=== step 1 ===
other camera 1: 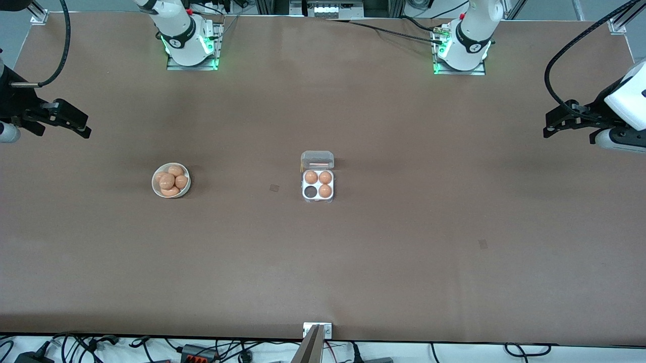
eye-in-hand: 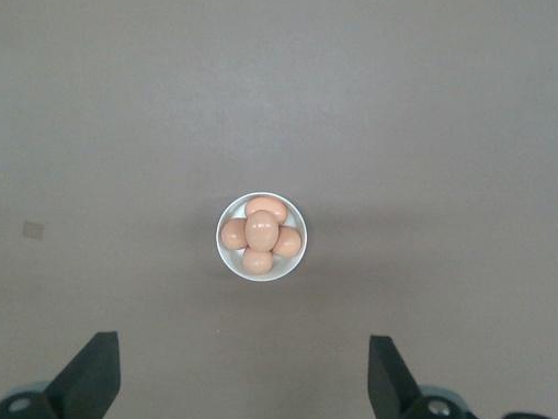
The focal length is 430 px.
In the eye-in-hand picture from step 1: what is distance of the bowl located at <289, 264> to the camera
about 57.2 cm

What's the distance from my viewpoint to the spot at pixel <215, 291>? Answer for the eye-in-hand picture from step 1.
about 62.2 cm

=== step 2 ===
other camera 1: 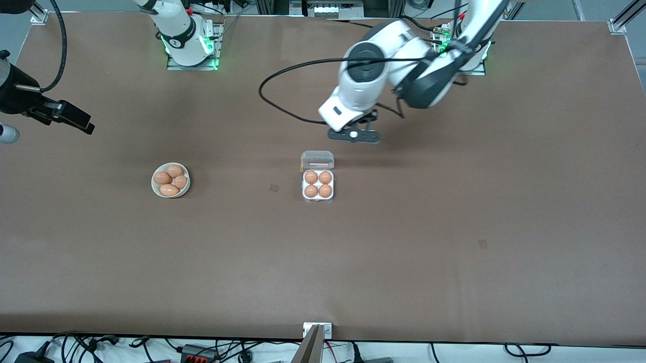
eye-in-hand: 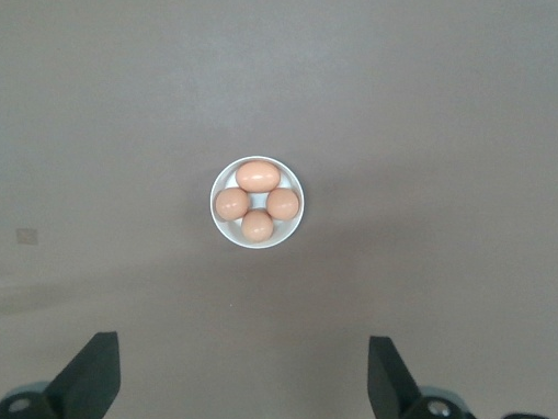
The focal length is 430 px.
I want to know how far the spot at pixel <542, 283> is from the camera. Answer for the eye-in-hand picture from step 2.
about 61.6 cm

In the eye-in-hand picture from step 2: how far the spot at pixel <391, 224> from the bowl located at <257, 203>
about 19.1 cm

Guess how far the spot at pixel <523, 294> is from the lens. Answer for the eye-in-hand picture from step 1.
about 62.6 cm

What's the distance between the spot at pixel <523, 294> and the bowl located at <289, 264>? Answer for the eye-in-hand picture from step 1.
about 35.1 cm

